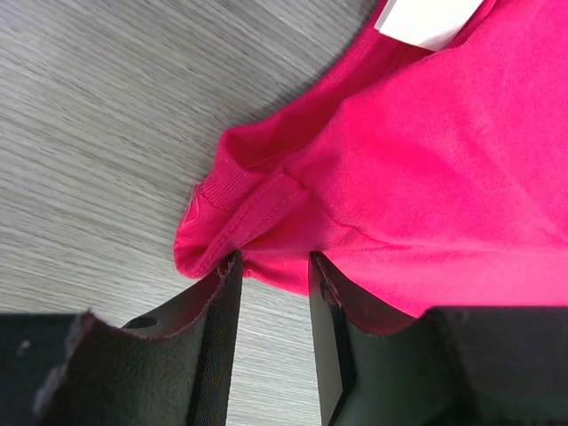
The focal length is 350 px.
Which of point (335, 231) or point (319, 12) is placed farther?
point (335, 231)

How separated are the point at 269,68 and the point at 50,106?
0.235 feet

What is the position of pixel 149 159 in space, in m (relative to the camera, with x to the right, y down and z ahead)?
(-0.048, -0.020, 0.124)

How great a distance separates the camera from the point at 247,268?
0.501ft

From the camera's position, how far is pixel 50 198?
0.12 metres

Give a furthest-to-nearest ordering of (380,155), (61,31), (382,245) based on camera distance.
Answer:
1. (382,245)
2. (380,155)
3. (61,31)

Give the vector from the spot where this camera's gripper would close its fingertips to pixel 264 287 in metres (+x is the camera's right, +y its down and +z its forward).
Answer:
(-0.007, 0.016, 0.016)

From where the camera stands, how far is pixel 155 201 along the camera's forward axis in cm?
13.3

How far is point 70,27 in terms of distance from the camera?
10.1 cm

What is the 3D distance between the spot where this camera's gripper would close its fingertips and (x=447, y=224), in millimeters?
76

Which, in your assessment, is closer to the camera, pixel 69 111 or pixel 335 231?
pixel 69 111

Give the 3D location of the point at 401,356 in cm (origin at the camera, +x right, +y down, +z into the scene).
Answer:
(1.5, 1.9, 4.6)

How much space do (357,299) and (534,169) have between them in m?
0.12

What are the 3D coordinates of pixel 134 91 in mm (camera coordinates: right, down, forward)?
(-49, -40, 113)

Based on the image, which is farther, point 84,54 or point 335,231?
point 335,231

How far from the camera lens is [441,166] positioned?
0.14m

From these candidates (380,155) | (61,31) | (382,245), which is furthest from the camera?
(382,245)

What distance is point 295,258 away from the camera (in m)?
0.15

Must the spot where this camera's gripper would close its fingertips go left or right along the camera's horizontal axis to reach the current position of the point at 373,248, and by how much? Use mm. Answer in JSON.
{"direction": "right", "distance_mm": 43}

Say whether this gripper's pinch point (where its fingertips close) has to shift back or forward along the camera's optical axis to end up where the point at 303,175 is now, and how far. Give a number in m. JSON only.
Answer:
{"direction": "back", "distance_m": 0.018}

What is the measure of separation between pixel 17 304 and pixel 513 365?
17.5cm

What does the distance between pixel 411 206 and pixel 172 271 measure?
104mm

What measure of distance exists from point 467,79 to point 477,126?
2.1cm

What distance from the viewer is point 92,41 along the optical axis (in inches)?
4.07

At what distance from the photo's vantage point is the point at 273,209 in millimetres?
136

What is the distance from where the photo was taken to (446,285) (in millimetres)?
187

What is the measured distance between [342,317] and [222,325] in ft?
0.11
